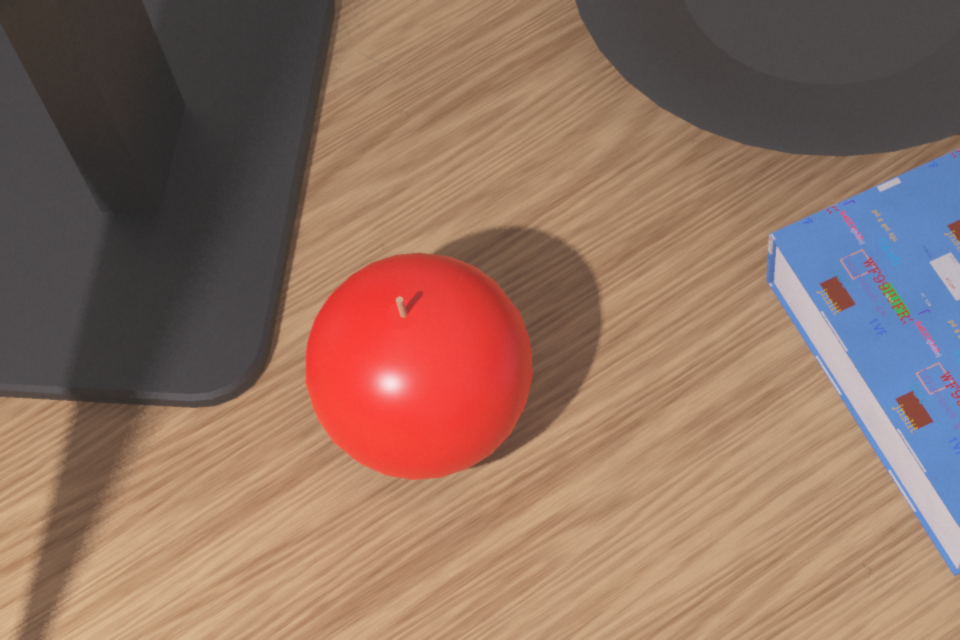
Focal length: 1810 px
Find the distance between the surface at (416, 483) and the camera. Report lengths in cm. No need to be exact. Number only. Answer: 68
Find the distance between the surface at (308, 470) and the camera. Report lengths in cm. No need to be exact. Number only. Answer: 69
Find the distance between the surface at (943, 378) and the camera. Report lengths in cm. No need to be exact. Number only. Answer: 64
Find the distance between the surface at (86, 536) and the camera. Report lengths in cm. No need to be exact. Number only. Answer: 68
